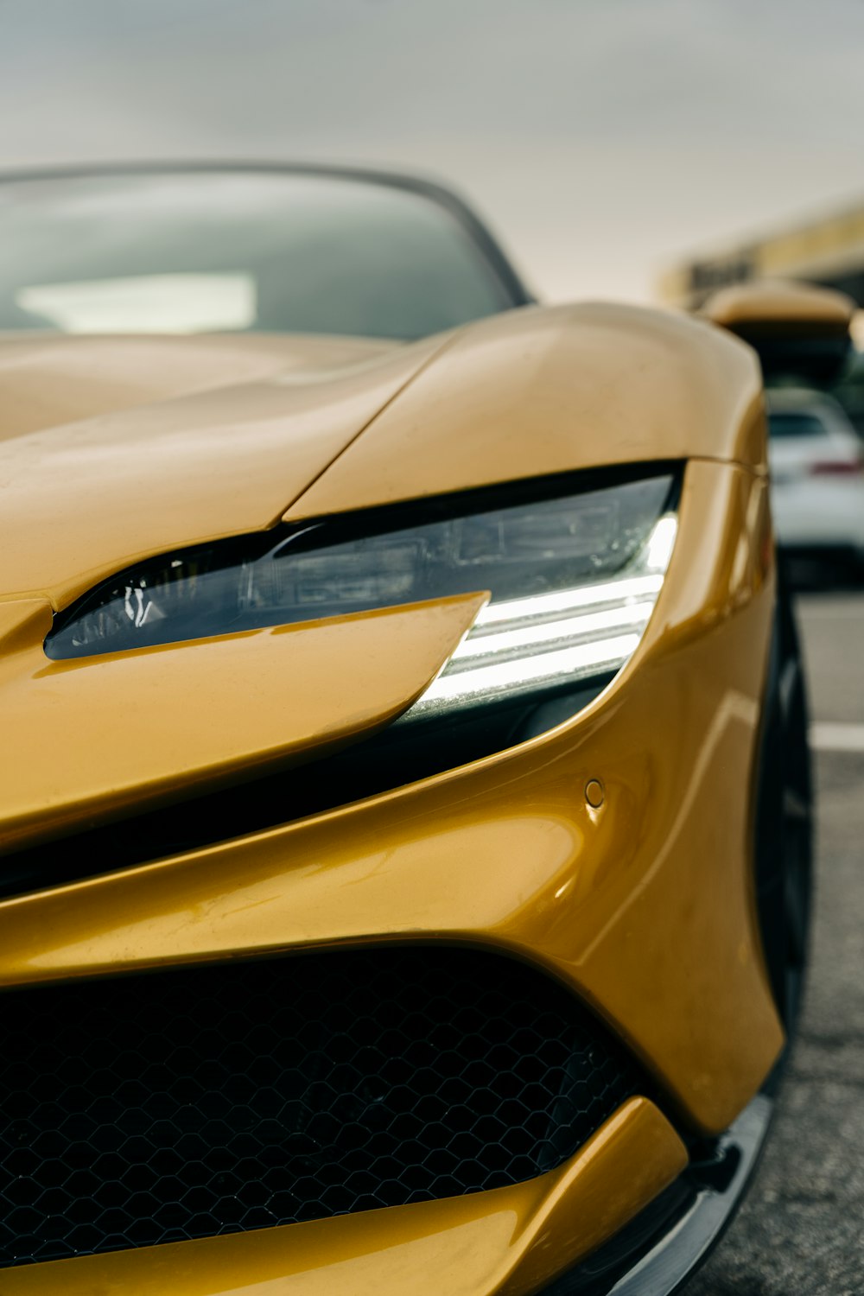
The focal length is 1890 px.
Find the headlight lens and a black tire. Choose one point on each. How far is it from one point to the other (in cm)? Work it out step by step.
Headlight lens: pixel (419, 557), depth ≈ 165.7 cm
Black tire: pixel (786, 818), depth ≈ 211.3 cm
Offset across the image ≈ 48.8 cm
Depth offset = 211.3 - 165.7 = 45.6 cm
Total distance = √(offset across the image² + depth offset²) = √(48.8² + 45.6²) = 66.8 cm
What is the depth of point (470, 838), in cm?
153.5
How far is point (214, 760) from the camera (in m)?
1.50
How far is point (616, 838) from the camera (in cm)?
158.4
